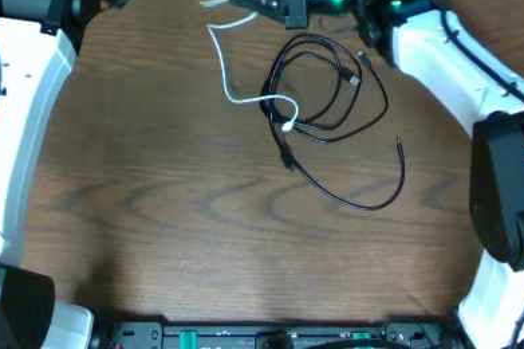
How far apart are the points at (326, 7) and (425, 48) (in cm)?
16.4
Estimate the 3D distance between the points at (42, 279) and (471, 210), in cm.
36.5
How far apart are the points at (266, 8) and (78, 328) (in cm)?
42.4
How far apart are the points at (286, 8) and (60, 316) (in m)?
0.42
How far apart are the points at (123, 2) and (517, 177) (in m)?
0.42
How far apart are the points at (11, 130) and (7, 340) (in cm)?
14.9
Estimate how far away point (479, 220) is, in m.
0.53
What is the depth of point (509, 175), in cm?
47.4
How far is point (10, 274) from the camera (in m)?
0.41
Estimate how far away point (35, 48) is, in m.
0.46
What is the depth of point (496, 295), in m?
0.59
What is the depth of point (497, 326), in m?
0.61
